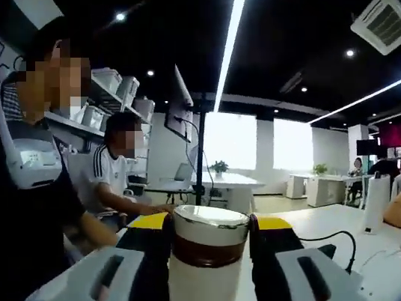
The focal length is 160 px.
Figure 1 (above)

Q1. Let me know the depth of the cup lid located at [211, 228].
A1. Approx. 0.09 m.

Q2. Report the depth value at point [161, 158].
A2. Approx. 4.59 m.

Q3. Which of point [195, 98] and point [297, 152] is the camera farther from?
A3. Point [297, 152].

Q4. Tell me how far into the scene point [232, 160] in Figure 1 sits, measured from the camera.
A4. Approx. 4.79 m.

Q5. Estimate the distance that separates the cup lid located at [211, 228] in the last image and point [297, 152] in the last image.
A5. Approx. 5.76 m.

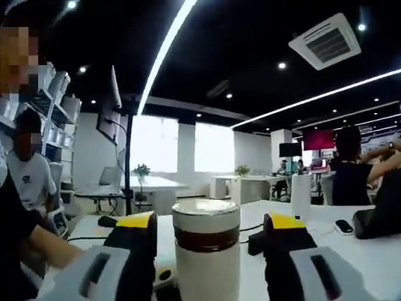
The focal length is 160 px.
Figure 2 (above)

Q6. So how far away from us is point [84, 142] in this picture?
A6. Approx. 3.65 m.

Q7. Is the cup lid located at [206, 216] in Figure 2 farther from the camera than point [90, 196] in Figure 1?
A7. No.

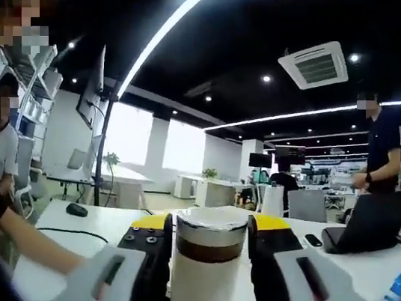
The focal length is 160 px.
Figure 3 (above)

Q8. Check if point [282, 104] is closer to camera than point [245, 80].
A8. No.

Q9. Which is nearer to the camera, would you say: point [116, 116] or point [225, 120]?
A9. Point [116, 116].

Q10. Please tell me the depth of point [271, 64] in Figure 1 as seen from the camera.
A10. Approx. 2.58 m.

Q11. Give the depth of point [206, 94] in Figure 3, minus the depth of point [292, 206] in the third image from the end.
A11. 0.77 m.

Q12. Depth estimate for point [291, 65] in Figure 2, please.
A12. Approx. 2.40 m.

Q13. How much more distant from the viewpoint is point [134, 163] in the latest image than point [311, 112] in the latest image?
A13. Approx. 1.31 m.

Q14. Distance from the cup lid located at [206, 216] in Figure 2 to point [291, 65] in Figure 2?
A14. Approx. 3.38 m.

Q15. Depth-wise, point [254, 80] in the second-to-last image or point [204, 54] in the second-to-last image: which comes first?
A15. Point [204, 54] in the second-to-last image.

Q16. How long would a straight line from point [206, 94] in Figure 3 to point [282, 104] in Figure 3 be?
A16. Approx. 2.03 m.

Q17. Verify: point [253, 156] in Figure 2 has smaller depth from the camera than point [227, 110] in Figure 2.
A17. No.

